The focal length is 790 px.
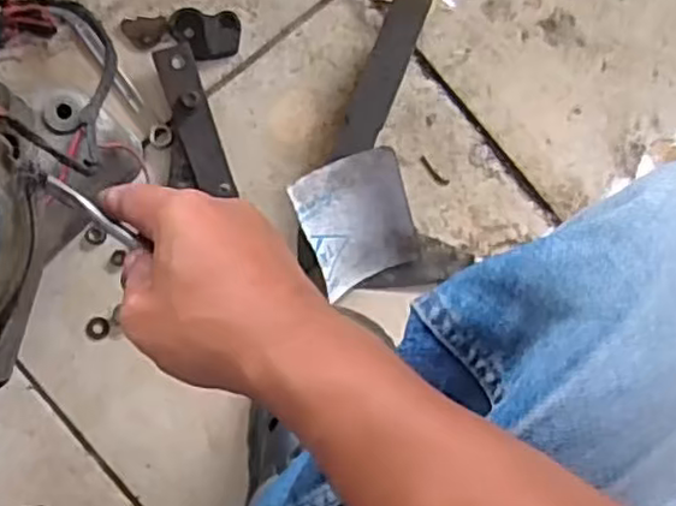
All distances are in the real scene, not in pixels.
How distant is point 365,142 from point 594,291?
34.0 cm

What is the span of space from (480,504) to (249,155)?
43.9cm

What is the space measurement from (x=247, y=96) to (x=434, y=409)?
0.42 m

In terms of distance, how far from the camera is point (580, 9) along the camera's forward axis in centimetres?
67.4

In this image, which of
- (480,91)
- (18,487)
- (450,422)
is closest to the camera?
(450,422)

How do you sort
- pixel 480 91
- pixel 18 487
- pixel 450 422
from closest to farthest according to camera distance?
pixel 450 422 < pixel 18 487 < pixel 480 91

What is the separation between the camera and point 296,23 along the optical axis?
65.0cm

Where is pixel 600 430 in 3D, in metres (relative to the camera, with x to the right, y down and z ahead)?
(0.093, 0.063, 0.281)

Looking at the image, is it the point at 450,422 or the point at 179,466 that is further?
the point at 179,466

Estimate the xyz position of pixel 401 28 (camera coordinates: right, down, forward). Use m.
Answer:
(0.048, -0.170, 0.601)

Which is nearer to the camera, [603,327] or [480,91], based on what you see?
[603,327]

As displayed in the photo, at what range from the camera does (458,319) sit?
32.7 centimetres

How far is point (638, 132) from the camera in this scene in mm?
669

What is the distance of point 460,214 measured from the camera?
655mm

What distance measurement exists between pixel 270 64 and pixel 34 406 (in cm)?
32.9

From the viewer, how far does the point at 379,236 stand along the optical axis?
0.63 meters

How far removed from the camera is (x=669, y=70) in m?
0.67

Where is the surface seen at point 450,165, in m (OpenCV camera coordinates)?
(0.093, -0.072, 0.653)

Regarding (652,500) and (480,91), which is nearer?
(652,500)

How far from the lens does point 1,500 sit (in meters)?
0.59

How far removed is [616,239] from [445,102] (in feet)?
1.26

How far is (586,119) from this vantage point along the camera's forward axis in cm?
66.9

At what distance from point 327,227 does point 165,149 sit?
145 mm
